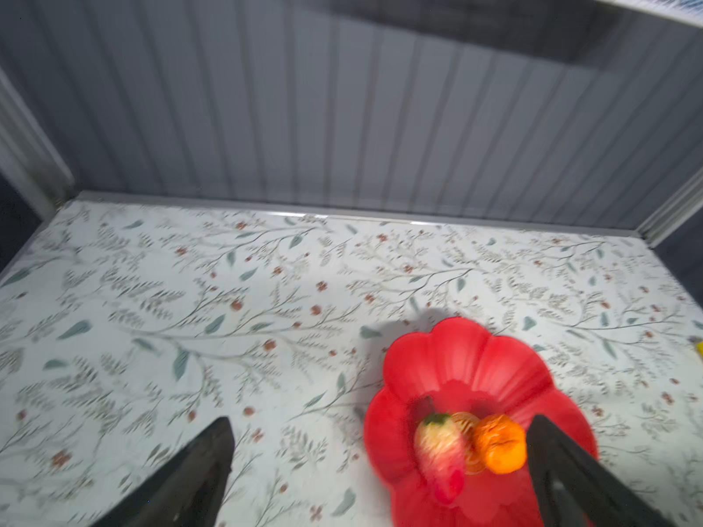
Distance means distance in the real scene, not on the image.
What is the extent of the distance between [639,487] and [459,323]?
27.0 cm

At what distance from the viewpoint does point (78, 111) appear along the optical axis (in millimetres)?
459

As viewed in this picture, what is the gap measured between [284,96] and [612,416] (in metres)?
0.618

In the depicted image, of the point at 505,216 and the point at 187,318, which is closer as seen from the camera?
the point at 187,318

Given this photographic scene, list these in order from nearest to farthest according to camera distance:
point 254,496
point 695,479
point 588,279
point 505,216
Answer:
1. point 254,496
2. point 695,479
3. point 588,279
4. point 505,216

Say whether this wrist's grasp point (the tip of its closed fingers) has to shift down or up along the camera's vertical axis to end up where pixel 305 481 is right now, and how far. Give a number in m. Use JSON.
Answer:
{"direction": "down", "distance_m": 0.154}

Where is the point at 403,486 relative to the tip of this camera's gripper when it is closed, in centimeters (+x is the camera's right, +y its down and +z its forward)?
(4.3, 14.9, 18.6)

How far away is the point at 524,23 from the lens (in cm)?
37.3

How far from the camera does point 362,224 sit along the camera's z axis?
0.543 metres

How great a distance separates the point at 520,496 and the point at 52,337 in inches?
21.65

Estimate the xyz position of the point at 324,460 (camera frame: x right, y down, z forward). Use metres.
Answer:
(-0.027, 0.194, 0.315)

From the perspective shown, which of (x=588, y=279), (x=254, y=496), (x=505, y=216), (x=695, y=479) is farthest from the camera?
(x=505, y=216)

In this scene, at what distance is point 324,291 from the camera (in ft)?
1.458

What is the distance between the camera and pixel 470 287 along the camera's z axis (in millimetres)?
476

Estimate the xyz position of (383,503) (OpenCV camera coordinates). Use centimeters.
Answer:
(3.4, 22.6, 29.7)

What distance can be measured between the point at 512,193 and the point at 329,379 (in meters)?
0.490

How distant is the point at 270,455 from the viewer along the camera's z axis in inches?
12.42

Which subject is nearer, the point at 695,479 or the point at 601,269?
the point at 695,479

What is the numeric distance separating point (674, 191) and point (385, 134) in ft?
2.141

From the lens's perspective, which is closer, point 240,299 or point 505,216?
point 240,299

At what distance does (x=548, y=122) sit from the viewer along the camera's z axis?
18.44 inches

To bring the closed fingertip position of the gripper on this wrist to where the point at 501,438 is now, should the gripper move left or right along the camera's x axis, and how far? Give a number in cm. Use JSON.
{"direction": "right", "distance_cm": 14.9}

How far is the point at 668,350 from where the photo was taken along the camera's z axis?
0.435 meters

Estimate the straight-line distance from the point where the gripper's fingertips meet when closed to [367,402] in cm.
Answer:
28.1

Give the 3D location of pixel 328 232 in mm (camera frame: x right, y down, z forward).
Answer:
(-37, -50, 519)

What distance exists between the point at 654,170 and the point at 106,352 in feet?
3.092

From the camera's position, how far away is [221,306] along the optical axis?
415mm
